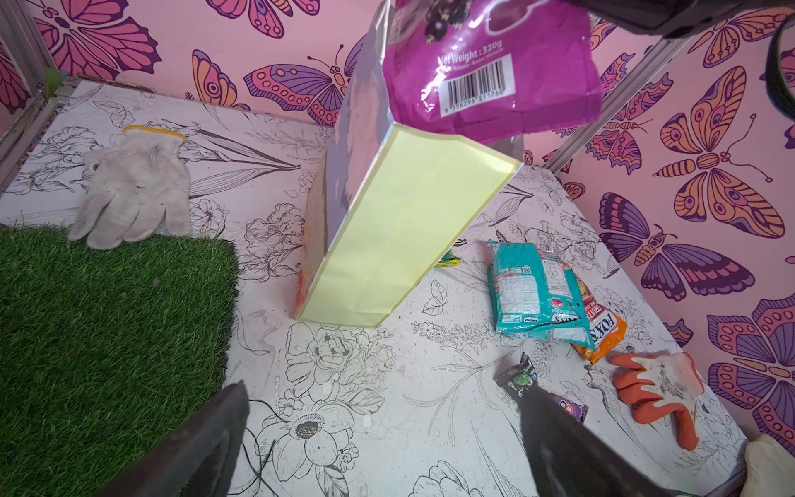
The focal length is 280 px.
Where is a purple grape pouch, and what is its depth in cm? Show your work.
Location: (490, 69)
Opposite edges: (384, 72), (596, 72)
Apparent span = 596 - 384 = 212 px
Actual span ≈ 13.2 cm
Depth = focal length · actual span / apparent span = 280 · 13.2 / 212 = 17.4 cm
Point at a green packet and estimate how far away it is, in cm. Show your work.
Location: (536, 301)
Opposite edges: (538, 338), (545, 251)
Apparent span = √((545 - 538)² + (338 - 251)²) = 87 px
Actual span ≈ 14.0 cm
Depth = focal length · actual span / apparent span = 280 · 14.0 / 87 = 45.1 cm
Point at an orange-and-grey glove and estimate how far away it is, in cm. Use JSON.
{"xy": [663, 385], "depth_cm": 48.1}
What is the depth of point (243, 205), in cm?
42.1
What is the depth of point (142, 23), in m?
0.44
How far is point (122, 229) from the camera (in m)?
0.33
